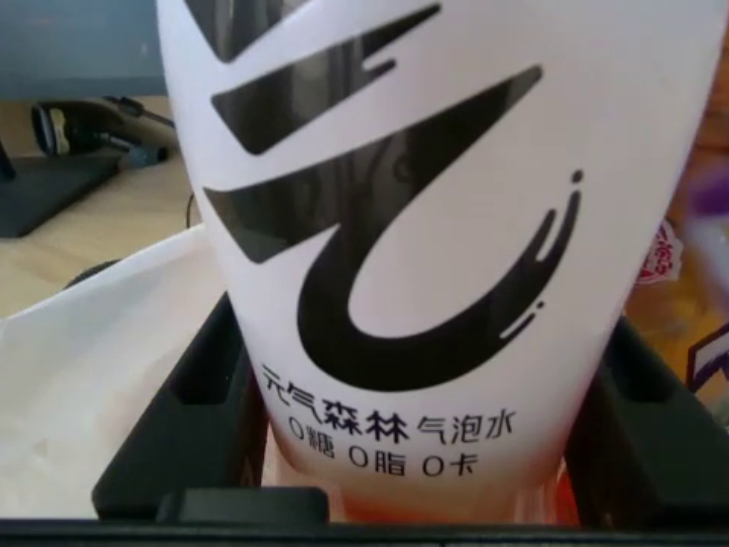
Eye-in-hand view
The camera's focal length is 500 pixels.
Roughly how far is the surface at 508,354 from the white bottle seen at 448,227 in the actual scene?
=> Roughly 2.0 cm.
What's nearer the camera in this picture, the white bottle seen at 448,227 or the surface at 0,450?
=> The white bottle seen at 448,227.
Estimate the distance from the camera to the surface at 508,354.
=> Roughly 6.3 cm.
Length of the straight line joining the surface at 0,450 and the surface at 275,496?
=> Roughly 13.6 cm.
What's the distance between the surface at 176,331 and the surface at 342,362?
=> Roughly 16.3 cm.
